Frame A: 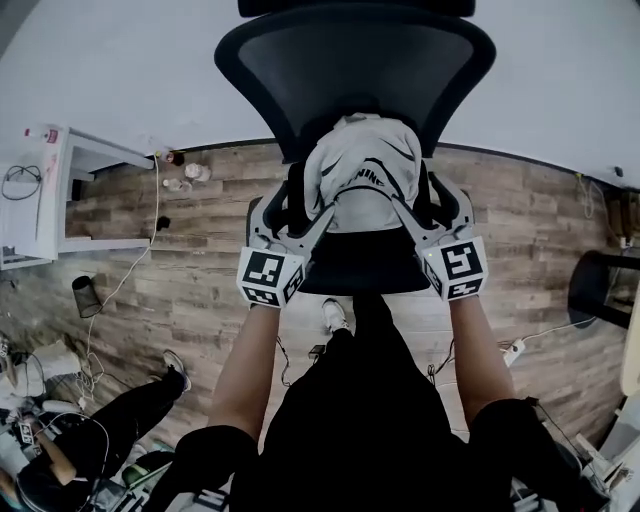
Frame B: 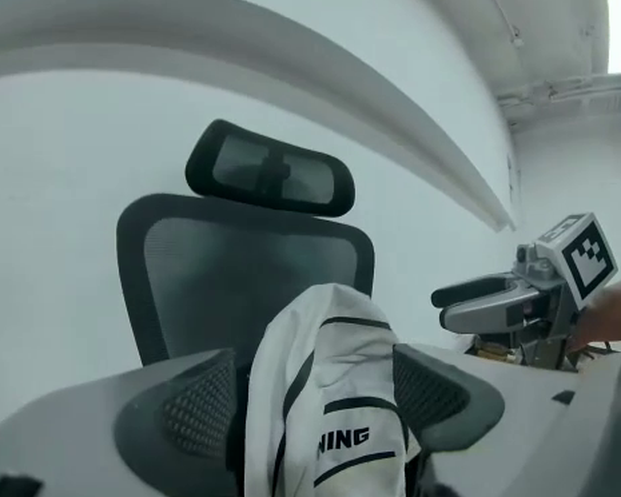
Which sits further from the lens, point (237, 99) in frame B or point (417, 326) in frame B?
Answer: point (417, 326) in frame B
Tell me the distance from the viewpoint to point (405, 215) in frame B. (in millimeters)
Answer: 761
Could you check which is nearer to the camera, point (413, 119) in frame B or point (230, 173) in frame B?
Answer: point (230, 173) in frame B
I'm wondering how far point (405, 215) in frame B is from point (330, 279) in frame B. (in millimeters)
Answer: 489
